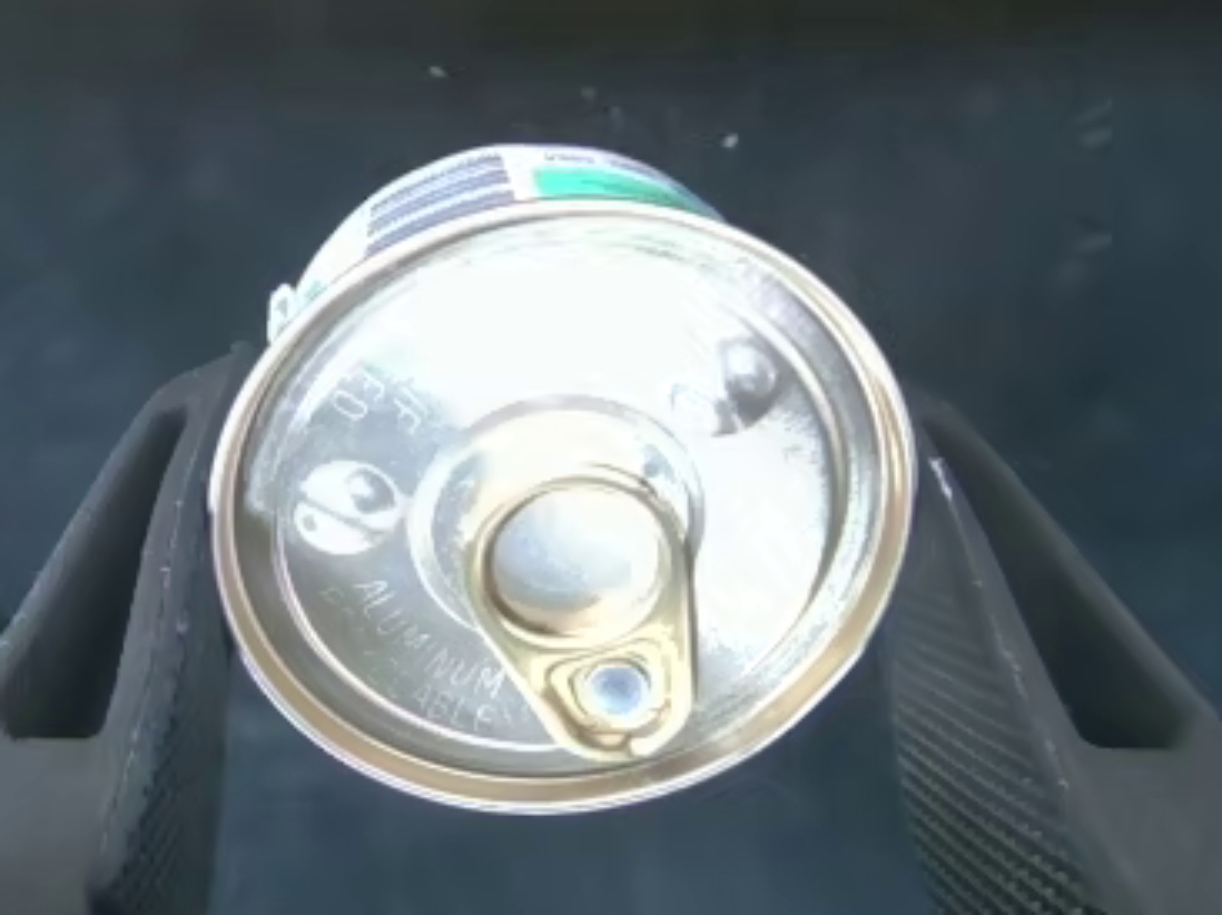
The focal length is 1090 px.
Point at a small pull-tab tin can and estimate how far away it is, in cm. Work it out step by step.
Pixel: (562, 485)
Edges: (251, 378), (881, 608)
Apparent span = √((881 - 251)² + (608 - 378)²) = 671 px
True span ≈ 6.9 cm
Distance = focal length × true span / apparent span = 1090 × 6.9 / 671 = 11.2 cm
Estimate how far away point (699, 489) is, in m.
0.11
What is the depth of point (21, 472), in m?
0.19
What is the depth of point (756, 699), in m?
0.12
